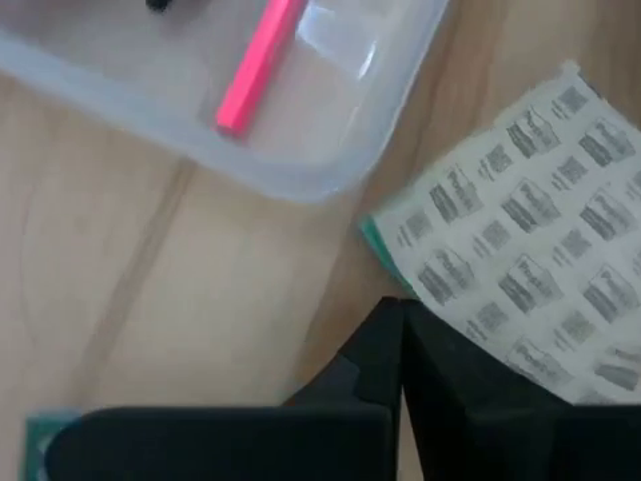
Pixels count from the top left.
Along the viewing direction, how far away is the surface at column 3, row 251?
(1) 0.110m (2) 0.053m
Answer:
1
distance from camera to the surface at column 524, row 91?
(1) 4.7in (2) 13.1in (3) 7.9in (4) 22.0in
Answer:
1
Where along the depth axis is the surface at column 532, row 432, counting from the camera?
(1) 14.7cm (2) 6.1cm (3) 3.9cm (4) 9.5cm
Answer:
3
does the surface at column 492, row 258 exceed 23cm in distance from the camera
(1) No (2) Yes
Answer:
1
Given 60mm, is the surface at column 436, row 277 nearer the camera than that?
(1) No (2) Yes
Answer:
1
